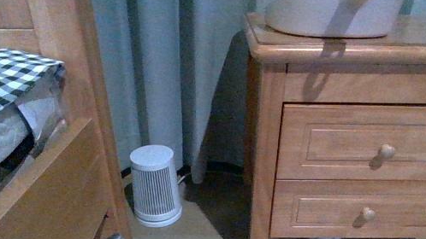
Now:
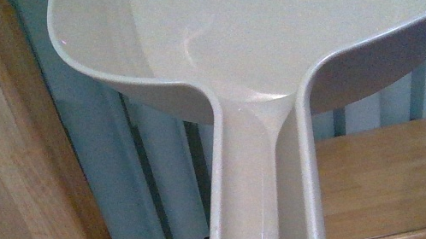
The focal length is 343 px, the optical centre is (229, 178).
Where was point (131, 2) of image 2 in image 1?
out of view
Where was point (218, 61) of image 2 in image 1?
out of view
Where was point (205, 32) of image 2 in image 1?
out of view
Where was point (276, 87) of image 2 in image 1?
out of view
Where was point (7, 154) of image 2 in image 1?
out of view
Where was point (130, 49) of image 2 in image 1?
out of view
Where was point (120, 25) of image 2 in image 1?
out of view
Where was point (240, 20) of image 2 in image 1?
out of view
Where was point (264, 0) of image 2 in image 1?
out of view
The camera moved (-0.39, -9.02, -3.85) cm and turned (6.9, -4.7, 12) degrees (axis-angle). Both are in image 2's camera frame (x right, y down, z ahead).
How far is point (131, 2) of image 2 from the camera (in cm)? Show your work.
In image 1: out of view, so can't triangulate
Depth ≈ 21.3 cm
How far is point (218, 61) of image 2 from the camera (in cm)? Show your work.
In image 1: out of view, so can't triangulate
Depth ≈ 18.8 cm
